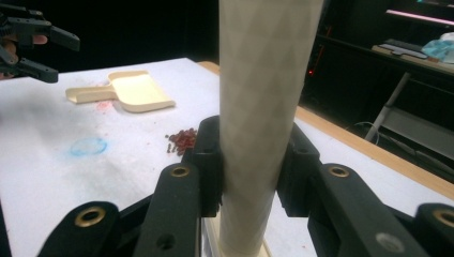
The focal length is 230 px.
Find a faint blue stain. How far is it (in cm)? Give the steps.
Pixel: (87, 147)
Endpoints: (71, 147), (106, 147)
Apparent span = 106 - 71 = 35 px
True span ≈ 5.0 cm
Distance from the camera = focal length · true span / apparent span = 230 · 5.0 / 35 = 32.9 cm
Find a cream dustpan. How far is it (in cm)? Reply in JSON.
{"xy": [133, 88], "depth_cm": 53.0}
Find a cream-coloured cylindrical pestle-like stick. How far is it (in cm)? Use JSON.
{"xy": [269, 27], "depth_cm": 5.4}
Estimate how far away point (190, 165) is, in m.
0.076
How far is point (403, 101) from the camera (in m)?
1.406
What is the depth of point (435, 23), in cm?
122.5
